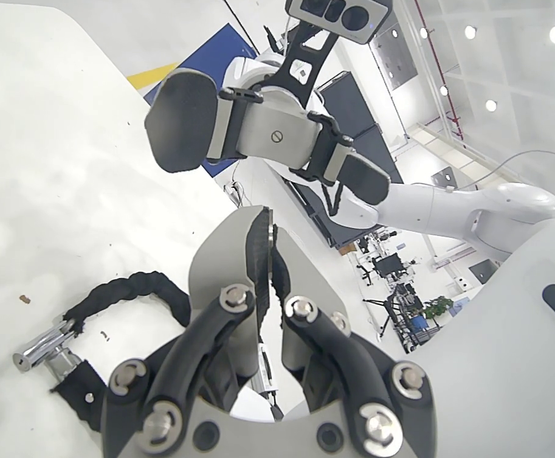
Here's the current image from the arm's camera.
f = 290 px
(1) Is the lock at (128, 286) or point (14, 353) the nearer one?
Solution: Point (14, 353)
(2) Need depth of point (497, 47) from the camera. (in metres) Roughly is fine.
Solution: 4.5 m
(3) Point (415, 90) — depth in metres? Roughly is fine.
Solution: 6.5 m
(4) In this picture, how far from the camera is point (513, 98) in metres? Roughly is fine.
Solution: 4.7 m
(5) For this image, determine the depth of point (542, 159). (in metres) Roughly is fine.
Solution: 4.8 m
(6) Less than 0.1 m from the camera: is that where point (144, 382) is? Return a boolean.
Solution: True
